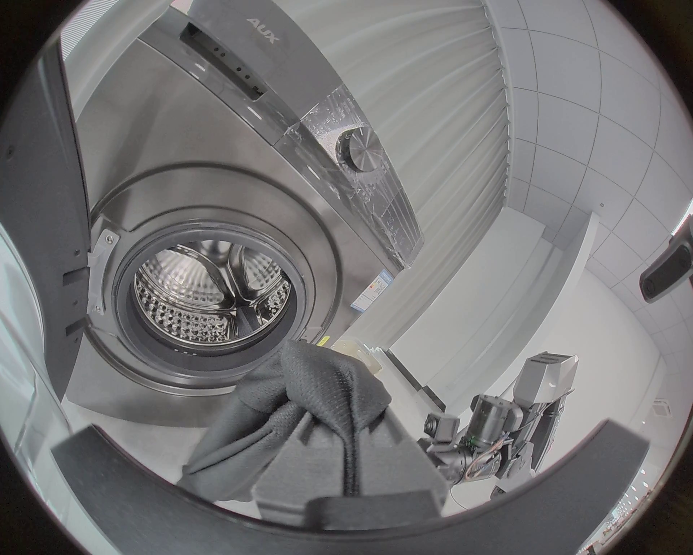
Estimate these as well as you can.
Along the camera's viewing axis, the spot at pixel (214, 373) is 12.0 inches out.
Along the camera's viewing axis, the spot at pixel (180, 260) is 15.9 inches out.
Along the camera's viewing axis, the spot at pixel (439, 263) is 70.5 inches out.
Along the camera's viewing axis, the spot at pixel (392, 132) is 28.7 inches out.
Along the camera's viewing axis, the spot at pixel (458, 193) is 51.2 inches out.
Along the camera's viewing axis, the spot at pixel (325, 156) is 7.7 inches out.
